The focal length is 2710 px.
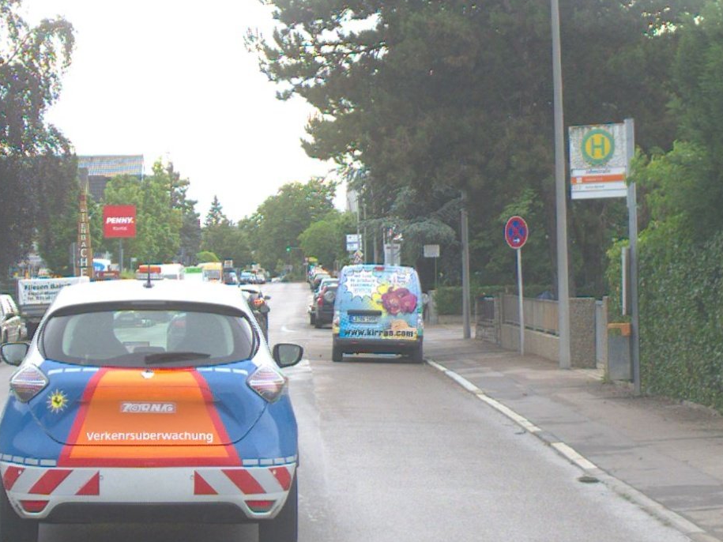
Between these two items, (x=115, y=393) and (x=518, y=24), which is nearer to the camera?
(x=115, y=393)

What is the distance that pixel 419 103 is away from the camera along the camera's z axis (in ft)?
179

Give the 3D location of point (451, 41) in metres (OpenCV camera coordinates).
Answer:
(1.77, -4.46, 53.30)

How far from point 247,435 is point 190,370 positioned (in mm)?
462

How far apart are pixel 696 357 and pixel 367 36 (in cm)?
2606

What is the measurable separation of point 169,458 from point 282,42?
43.4 m

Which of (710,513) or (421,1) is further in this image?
(421,1)

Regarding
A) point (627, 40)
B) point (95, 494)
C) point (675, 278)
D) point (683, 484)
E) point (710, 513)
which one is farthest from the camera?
point (627, 40)

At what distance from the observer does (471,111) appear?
5427 centimetres

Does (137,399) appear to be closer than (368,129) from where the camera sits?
Yes

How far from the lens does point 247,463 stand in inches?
563

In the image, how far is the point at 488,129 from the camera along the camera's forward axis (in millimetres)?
54277

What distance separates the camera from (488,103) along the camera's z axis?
54.6 metres

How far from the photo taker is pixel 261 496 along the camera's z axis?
14354mm

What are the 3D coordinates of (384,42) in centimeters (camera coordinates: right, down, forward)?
(46, -465, 5564)

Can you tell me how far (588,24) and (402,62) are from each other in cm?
466

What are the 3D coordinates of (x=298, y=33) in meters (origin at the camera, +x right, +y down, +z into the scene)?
(-1.33, -4.97, 57.31)

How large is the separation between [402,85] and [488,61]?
188cm

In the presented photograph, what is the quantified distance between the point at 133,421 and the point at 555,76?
1602 inches

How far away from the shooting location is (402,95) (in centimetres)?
5496

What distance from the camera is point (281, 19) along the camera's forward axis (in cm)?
5733

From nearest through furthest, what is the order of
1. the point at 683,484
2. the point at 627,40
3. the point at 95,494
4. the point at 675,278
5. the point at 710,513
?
the point at 95,494
the point at 710,513
the point at 683,484
the point at 675,278
the point at 627,40

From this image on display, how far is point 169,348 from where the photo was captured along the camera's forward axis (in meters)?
14.4
